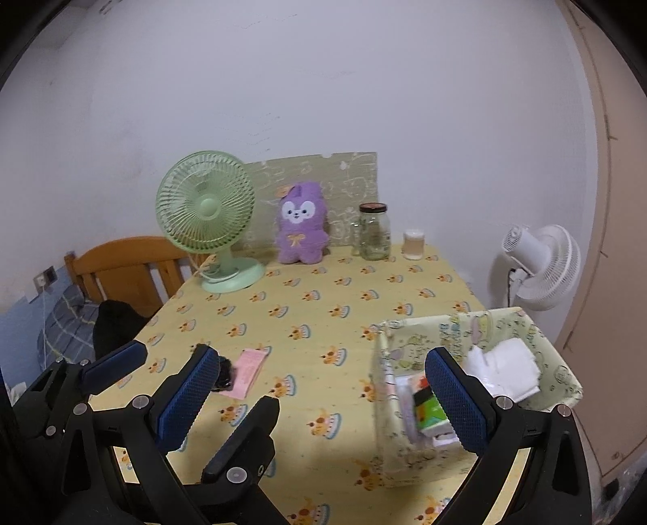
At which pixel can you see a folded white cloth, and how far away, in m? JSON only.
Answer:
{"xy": [510, 370], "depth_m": 0.181}

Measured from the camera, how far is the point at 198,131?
23.53 inches

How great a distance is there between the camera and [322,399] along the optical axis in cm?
28.7

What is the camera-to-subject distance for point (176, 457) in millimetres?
201

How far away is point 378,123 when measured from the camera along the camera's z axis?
1.916ft

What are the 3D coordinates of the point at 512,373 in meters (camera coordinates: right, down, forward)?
(0.186, 0.093, 0.176)

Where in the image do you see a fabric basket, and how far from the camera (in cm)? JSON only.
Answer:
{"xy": [388, 404], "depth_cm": 17.1}

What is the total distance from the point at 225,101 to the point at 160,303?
0.803 meters

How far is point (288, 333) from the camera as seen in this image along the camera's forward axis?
1.349ft

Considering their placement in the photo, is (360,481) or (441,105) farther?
(441,105)

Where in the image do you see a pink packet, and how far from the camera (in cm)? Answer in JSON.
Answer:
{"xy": [249, 372], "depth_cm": 32.7}

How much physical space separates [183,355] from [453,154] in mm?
839

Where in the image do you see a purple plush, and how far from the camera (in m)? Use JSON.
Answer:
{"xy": [301, 226], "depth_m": 0.626}

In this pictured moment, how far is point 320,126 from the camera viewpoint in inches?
23.50

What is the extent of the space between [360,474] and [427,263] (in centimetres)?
52.3

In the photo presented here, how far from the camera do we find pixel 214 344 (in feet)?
1.297

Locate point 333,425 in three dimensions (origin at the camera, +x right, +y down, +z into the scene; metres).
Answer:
(0.014, 0.170, 0.251)

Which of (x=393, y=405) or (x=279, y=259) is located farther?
(x=279, y=259)

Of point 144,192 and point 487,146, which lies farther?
point 144,192

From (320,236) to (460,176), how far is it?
0.470 metres

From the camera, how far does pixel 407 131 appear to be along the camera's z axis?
0.586 m
